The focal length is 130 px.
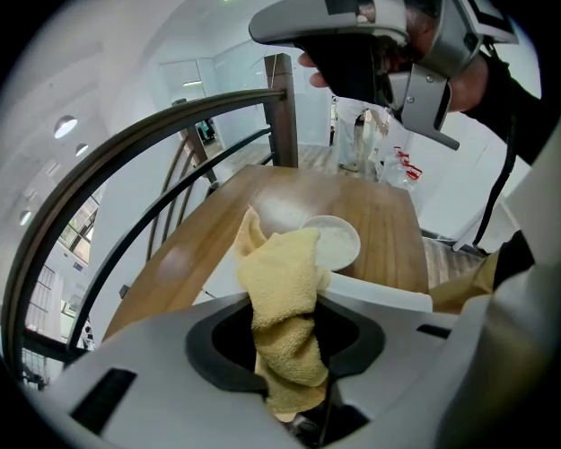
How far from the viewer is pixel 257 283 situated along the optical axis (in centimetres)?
8.7

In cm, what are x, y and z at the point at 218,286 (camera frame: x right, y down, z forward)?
(-6.8, 6.9, 13.4)

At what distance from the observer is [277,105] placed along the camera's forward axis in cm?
76.5

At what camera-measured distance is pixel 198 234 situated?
302 millimetres

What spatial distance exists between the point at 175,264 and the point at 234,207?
199 millimetres

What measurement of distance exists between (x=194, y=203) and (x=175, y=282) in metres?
1.975

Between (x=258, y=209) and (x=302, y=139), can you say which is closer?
(x=258, y=209)

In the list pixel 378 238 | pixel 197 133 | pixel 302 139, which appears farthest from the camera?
pixel 302 139

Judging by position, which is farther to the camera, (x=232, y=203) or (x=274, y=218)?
(x=232, y=203)

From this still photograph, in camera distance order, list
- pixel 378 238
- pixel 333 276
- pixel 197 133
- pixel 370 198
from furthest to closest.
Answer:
pixel 197 133
pixel 370 198
pixel 378 238
pixel 333 276

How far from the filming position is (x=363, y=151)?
7.384 feet

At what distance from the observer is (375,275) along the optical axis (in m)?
0.193

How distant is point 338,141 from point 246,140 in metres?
1.565

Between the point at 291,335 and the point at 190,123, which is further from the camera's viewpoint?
the point at 190,123

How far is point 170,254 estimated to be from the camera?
0.271 metres

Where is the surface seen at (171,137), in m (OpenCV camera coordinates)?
(-1.367, -1.096, 1.270)

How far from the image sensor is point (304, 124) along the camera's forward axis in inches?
93.32

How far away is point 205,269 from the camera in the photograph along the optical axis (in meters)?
0.239

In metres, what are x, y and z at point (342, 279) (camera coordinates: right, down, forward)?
(0.064, 0.058, 0.128)

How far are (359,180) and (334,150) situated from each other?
8.217 ft

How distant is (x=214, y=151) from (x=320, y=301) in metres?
4.106

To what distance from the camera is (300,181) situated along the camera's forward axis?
0.391 m

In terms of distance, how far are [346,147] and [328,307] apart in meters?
2.075
